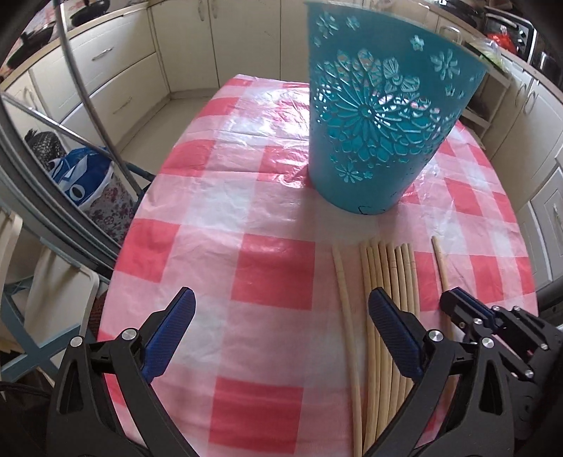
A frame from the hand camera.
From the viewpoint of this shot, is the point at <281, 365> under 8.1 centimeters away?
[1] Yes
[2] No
[2]
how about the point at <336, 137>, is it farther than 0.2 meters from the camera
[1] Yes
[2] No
[2]
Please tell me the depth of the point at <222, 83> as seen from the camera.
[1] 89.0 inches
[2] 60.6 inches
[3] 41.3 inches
[3]
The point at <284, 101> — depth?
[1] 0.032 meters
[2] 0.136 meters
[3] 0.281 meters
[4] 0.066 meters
[3]
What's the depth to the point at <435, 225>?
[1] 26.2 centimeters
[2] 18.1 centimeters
[2]
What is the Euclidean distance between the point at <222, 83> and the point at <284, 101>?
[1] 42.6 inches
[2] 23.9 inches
[1]
